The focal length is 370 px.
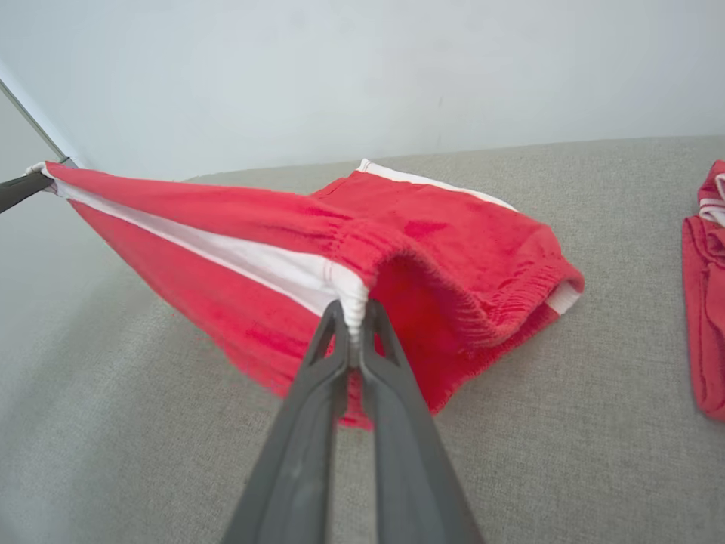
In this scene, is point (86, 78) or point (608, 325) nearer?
point (608, 325)

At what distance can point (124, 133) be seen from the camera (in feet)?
2.878

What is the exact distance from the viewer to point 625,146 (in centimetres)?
32.4

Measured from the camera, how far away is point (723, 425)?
153mm

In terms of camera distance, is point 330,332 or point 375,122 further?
point 375,122

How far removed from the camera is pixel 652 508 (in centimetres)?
14.5

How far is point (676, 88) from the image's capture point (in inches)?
16.00

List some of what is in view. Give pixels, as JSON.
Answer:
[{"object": "elastic waistband", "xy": [493, 307]}]

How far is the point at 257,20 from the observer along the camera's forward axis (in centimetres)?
55.4

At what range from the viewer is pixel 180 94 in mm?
720

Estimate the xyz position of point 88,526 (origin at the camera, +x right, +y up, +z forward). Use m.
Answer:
(-0.184, -0.171, 0.240)

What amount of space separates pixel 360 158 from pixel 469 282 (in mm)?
480

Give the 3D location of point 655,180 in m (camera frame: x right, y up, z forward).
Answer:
(0.221, 0.069, 0.270)

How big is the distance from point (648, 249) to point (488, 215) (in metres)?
0.100

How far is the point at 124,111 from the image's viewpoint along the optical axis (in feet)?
2.692

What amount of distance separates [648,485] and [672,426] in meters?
0.029

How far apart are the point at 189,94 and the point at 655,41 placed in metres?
0.744

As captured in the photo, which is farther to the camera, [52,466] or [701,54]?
[701,54]
